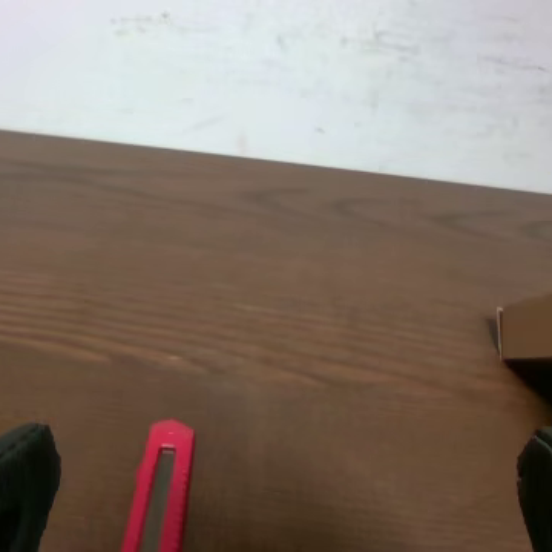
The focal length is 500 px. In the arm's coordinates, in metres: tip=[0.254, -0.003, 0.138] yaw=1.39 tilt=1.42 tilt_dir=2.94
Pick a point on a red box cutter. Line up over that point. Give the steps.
Red box cutter: pixel (155, 522)
Spot straight below the gripper: below the picture
Gap right in the picture ≈ -0.044 m
Gap up in the picture ≈ 0.065 m
Picture right, in the arm's axes = (cos(yaw), sin(yaw)) = (cos(1.39), sin(1.39)) = (0.180, 0.984)
Picture up, in the arm's axes = (-sin(yaw), cos(yaw)) = (-0.984, 0.180)
Move = gap right · picture right + gap up · picture up = -0.044 · (0.180, 0.984) + 0.065 · (-0.984, 0.180) = (-0.072, -0.032) m
Goal = tip + move = (0.254, -0.003) + (-0.072, -0.032) = (0.182, -0.035) m
Distance to move = √((-0.072)² + (-0.032)²) = 0.079 m
Already lined up (within 0.02 m)? 0.079 ≥ 0.02, so no
